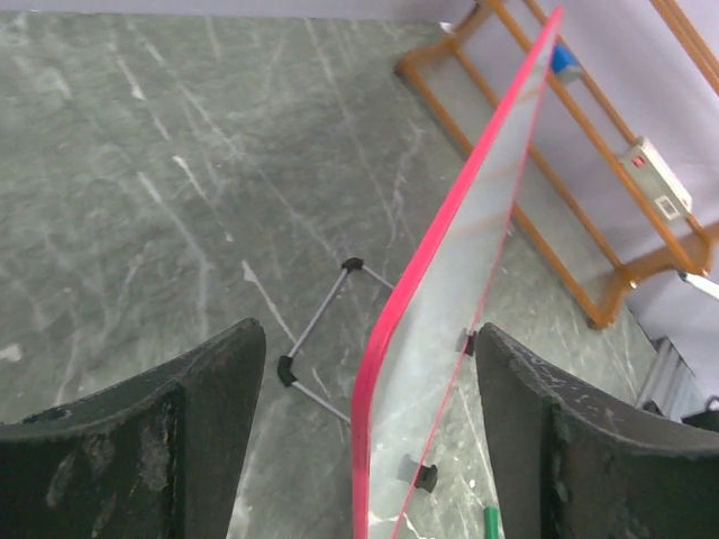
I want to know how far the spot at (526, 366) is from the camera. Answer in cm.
10.3 cm
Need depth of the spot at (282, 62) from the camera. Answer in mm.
579 mm
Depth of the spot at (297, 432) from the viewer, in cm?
39.6 cm
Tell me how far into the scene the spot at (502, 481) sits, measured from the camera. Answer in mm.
112 mm
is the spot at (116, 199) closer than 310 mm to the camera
Nope
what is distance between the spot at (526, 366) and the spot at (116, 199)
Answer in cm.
38.1 cm
